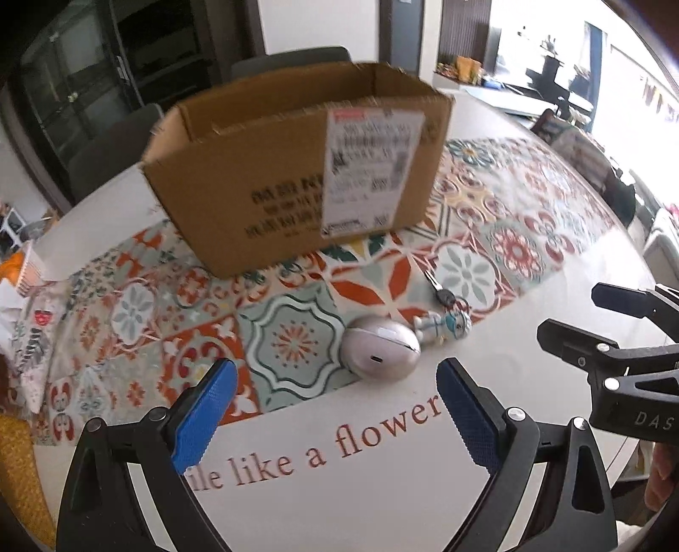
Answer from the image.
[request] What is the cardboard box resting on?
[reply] The table with the patterned cover
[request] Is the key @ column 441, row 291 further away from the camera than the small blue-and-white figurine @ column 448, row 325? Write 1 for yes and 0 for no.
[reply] 1
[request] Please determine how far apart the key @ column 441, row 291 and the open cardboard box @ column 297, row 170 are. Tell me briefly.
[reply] My estimate is 16.6 cm.
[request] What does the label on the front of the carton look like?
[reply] It is a white label with printed text, a barcode and square codes.
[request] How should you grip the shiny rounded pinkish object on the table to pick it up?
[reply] Gently, by its opposite sides
